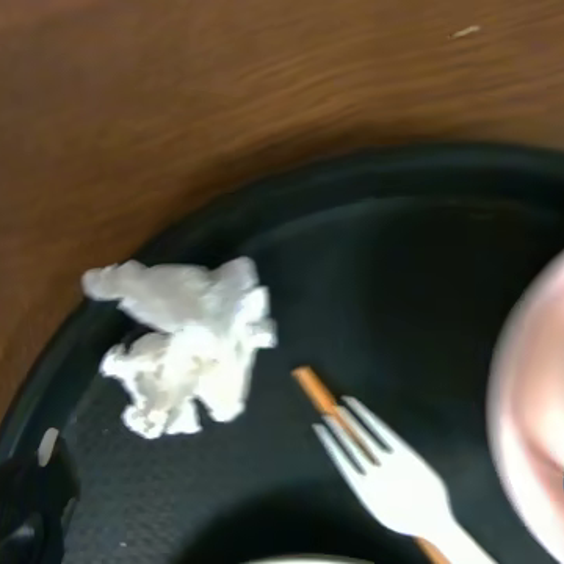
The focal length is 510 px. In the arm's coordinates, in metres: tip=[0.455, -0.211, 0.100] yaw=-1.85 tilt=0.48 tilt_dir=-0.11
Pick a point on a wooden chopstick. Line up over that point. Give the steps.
Wooden chopstick: pixel (321, 400)
Where the gripper would land: (346, 375)
Offset right in the image: about -0.009 m
Offset up in the image: about -0.010 m
Image right, in the arm's axes = (cos(yaw), sin(yaw)) = (cos(-1.85), sin(-1.85)) = (-0.276, -0.961)
Image up, in the arm's axes = (-sin(yaw), cos(yaw)) = (0.961, -0.276)
Move = offset right * image right + offset up * image up = -0.009 * (-0.276, -0.961) + (-0.010) * (0.961, -0.276) = (-0.007, 0.011) m
Goal = tip + move = (0.455, -0.211) + (-0.007, 0.011) = (0.448, -0.200) m
Distance to move = sqrt((-0.007)^2 + 0.011^2) = 0.013 m
Lined up before moving (within 0.02 m)? 0.013 < 0.02, so yes
